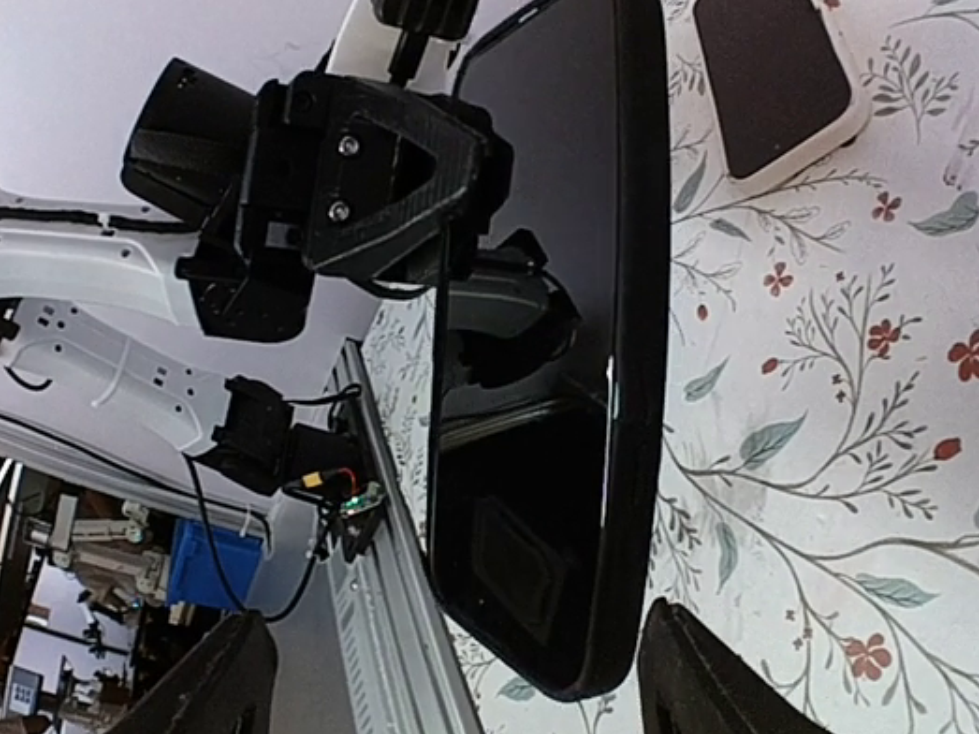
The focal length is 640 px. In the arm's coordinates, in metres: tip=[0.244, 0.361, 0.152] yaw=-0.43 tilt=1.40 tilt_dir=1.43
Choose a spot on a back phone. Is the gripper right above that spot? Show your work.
Back phone: pixel (789, 96)
Where the gripper would land: (587, 659)
Offset right in the image ≈ 0.078 m
Offset up in the image ≈ 0.203 m
Image right, in the arm's axes = (cos(yaw), sin(yaw)) = (cos(-0.43), sin(-0.43)) = (0.909, -0.417)
Image up, in the arm's axes = (-sin(yaw), cos(yaw)) = (0.417, 0.909)
Move = offset right · image right + offset up · image up = 0.078 · (0.909, -0.417) + 0.203 · (0.417, 0.909) = (0.156, 0.152) m
Goal = tip + move = (0.244, 0.361) + (0.156, 0.152) = (0.400, 0.513) m
Length of the move = √(0.156² + 0.152²) = 0.218 m
Lined up (within 0.02 m)? 0.218 ≥ 0.02, so no
